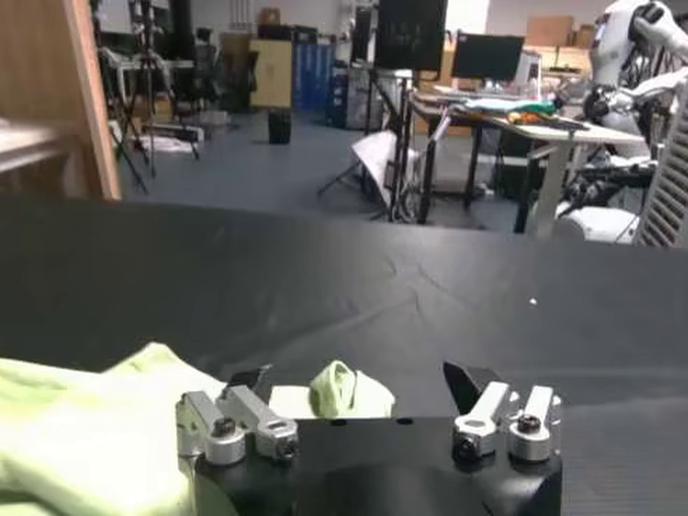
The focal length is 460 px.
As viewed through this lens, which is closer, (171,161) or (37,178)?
(37,178)

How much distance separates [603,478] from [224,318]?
27.0 cm

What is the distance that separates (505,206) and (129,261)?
11.027 ft

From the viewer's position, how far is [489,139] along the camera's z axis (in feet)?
13.320

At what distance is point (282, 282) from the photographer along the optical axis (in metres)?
0.421

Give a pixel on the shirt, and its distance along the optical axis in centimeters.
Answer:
(14,419), 23.7 centimeters

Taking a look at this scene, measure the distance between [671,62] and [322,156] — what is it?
3.056 m

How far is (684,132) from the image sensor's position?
1.103 metres

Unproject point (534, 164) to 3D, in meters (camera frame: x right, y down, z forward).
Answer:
(0.877, -0.428, 2.134)

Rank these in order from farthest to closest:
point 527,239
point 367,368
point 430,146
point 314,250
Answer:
point 430,146
point 527,239
point 314,250
point 367,368

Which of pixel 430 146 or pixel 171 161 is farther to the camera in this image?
pixel 171 161

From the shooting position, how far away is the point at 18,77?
52.58 inches

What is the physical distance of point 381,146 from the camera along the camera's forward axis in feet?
11.040

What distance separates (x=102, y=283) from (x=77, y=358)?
0.108 m

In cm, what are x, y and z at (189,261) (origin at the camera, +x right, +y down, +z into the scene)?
(-15.1, 0.4, 45.0)

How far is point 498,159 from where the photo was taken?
374.3cm

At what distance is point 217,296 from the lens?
0.391m

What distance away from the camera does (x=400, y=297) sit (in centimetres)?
41.0
